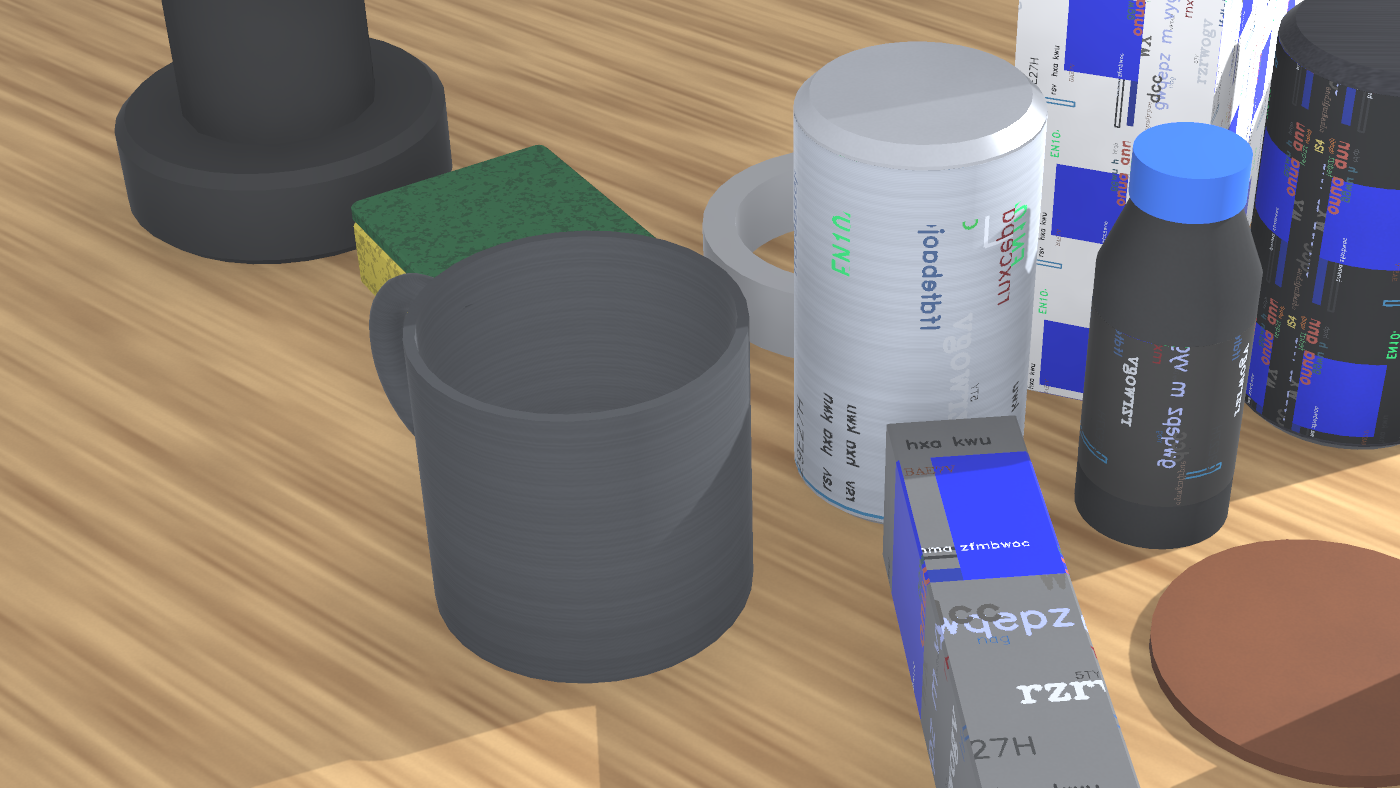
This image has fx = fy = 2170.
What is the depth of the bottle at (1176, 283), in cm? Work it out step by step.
Physical size: about 11.9 cm
Edge pixels: (1141, 547), (1198, 123)
Apparent size = sqrt((1198 - 1141)^2 + (547 - 123)^2) = 428 px
Depth = focal length * physical size / apparent size = 2170 * 11.9 / 428 = 60.3 cm
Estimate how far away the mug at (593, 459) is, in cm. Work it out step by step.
Physical size: about 12.0 cm
Edge pixels: (535, 236), (649, 673)
Apparent size = sqrt((649 - 535)^2 + (673 - 236)^2) = 452 px
Depth = focal length * physical size / apparent size = 2170 * 12.0 / 452 = 57.6 cm
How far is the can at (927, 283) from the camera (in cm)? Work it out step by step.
Physical size: about 6.4 cm
Edge pixels: (794, 283), (1034, 283)
Apparent size = 1034 - 794 = 240 px
Depth = focal length * physical size / apparent size = 2170 * 6.4 / 240 = 57.9 cm
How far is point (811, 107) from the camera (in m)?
0.560
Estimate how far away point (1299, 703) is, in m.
0.544
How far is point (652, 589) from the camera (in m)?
0.549
